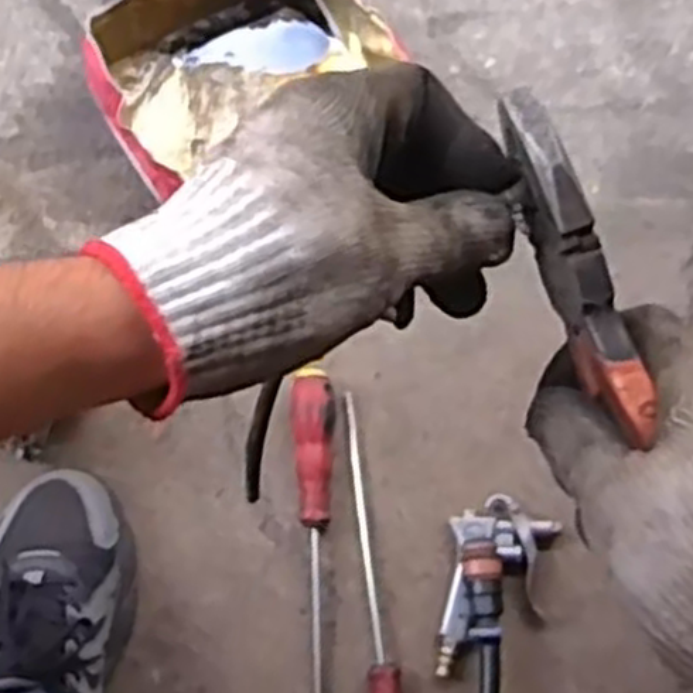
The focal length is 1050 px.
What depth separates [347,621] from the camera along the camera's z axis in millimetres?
758

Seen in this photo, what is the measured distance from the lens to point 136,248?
295 millimetres

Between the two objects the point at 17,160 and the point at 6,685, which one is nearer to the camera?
the point at 6,685

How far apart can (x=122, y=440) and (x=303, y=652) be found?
207 mm

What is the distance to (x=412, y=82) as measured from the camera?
33.2cm

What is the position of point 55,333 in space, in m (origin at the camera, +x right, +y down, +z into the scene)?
(-0.077, -0.004, 0.277)

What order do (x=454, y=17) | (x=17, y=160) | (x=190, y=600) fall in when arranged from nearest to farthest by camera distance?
(x=190, y=600) → (x=17, y=160) → (x=454, y=17)

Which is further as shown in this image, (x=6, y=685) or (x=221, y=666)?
(x=221, y=666)

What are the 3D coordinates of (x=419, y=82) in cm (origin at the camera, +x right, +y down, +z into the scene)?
(2.3, -8.3, 33.5)

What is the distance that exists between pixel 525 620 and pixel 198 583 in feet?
0.78

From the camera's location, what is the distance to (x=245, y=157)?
30.5 cm

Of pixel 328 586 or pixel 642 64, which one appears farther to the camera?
pixel 642 64

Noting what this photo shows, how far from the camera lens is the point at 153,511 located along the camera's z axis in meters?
0.77

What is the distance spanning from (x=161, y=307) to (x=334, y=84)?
87 mm

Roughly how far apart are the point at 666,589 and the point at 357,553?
49.0cm

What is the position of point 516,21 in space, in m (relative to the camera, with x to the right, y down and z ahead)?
(0.155, -0.296, 0.976)

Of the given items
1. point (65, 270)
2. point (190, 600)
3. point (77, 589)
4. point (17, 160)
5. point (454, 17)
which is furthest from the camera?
point (454, 17)

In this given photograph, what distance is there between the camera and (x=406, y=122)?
329 mm

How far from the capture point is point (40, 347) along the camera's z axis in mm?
275

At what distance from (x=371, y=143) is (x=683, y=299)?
1.985ft

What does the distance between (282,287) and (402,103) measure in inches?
2.94

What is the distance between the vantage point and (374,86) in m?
0.32

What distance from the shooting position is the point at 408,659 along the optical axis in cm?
75.8
